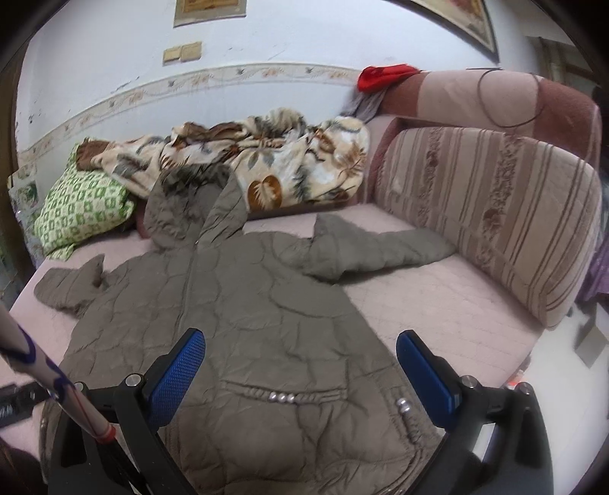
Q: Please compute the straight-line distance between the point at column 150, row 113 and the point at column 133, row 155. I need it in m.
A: Best guess: 0.296 m.
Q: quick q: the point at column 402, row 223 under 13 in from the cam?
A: nope
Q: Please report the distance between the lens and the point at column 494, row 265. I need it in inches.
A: Roughly 15.0 in.
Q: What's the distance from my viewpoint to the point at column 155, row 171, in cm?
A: About 59.1 cm from the camera.
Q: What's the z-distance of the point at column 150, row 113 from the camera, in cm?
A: Depth: 67.6 cm.
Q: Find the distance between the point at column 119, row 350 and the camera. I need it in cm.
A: Depth: 24.6 cm.
